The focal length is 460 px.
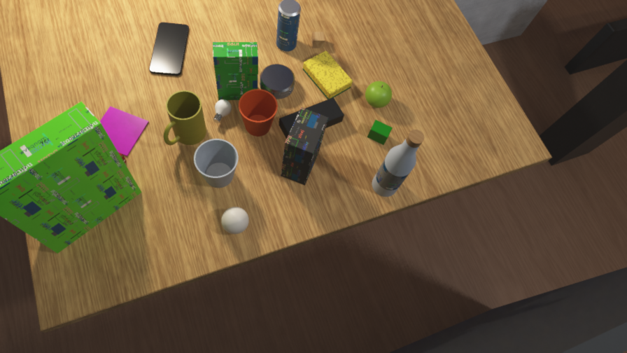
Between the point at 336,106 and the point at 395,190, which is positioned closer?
the point at 395,190

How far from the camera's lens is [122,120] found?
104.8cm

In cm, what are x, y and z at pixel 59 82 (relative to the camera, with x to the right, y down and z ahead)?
(-59.3, -22.0, 107.5)

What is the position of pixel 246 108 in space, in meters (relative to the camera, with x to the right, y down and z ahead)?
(-0.154, -0.155, 1.057)

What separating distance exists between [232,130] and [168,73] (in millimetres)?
217

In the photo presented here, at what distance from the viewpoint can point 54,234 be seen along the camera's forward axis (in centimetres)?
86.1

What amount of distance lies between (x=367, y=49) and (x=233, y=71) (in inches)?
15.76

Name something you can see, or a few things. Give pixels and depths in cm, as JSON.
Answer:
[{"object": "bottle", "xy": [397, 164], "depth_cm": 91.8}, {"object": "block", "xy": [379, 132], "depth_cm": 107.4}, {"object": "box", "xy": [303, 146], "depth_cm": 89.9}, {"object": "tile", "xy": [122, 129], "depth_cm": 104.0}]

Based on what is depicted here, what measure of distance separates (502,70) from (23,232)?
203.9 centimetres

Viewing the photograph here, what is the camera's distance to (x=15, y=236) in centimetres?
155.0

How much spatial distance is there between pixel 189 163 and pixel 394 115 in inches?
19.98

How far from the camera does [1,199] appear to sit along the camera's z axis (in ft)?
2.245

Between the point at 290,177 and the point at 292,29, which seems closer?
the point at 290,177

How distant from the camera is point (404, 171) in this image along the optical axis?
3.044ft

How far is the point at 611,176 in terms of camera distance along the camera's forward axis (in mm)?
1930

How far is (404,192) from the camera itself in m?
1.062

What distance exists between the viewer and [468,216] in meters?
1.778

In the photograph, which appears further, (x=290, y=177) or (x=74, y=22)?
(x=74, y=22)
